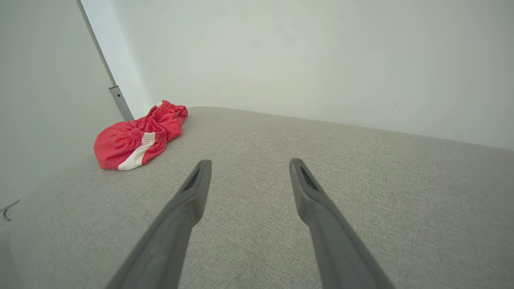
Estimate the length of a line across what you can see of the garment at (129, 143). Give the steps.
Actual span ≈ 21.6 cm
Edge pixels: (97, 159), (187, 116)
Apparent span = sqrt((187 - 97)^2 + (159 - 116)^2) = 100 px
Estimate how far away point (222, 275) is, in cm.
17.2
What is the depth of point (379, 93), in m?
0.474
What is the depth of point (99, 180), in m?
0.328
